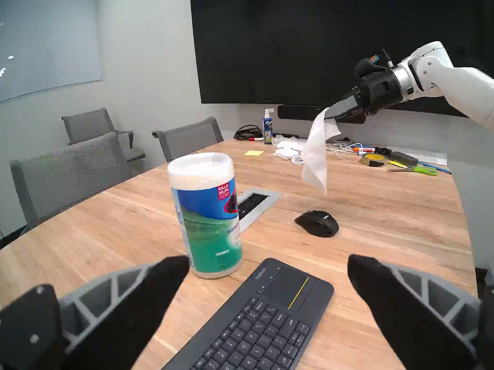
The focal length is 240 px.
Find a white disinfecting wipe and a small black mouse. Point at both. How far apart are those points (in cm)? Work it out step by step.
White disinfecting wipe: at (316, 155), depth ≈ 49.0 cm
Small black mouse: at (317, 222), depth ≈ 53.6 cm
Offset in the image plane ≈ 14.5 cm
Depth offset = 53.6 - 49.0 = 4.6 cm
Straight-line distance = √(offset in the image plane² + depth offset²) = √(14.5² + 4.6²) = 15.2 cm
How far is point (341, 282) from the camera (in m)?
0.417
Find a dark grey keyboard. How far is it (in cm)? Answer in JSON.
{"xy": [230, 351], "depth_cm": 29.2}
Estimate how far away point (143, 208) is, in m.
0.690
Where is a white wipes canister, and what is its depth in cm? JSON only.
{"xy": [208, 215], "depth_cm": 37.3}
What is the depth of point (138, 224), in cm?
60.8
